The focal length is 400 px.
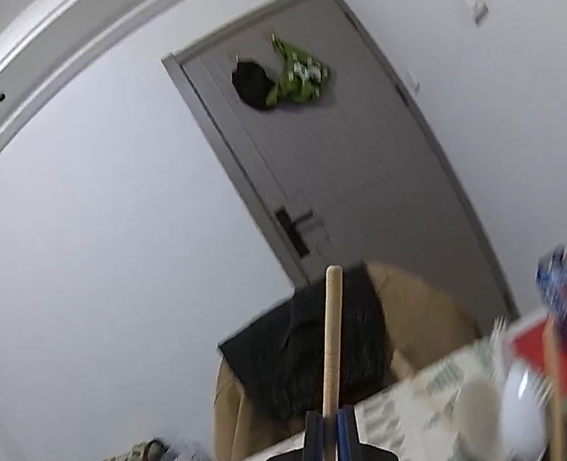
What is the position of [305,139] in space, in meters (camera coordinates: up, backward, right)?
(0.408, -1.750, 0.091)

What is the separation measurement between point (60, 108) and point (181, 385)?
1.60 m

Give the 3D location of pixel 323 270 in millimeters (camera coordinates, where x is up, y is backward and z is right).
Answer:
(-175, -1755, 178)

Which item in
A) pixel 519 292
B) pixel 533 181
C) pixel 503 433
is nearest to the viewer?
pixel 503 433

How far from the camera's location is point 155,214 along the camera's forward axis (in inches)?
71.08

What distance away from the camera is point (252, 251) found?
177.6 cm

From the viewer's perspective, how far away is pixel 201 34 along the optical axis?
5.838ft

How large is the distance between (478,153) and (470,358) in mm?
1116

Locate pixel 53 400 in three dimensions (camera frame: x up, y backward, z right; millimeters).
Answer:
(-882, -1865, -1360)

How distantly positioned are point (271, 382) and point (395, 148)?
1.36 m

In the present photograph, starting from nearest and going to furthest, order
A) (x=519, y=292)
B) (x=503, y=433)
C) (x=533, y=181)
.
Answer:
1. (x=503, y=433)
2. (x=533, y=181)
3. (x=519, y=292)

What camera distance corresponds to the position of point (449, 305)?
61.9cm

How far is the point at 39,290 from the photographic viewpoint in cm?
185.8

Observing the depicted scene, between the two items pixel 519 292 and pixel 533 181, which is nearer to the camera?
pixel 533 181

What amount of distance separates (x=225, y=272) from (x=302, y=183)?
52.1cm

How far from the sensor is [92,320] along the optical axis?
1836 mm

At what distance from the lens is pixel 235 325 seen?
5.860 ft

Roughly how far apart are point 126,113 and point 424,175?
1439 millimetres

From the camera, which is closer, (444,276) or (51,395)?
(444,276)

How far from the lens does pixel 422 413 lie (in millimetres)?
421

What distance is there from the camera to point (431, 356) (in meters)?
0.58

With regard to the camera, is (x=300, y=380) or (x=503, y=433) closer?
(x=503, y=433)

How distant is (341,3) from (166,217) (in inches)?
52.22
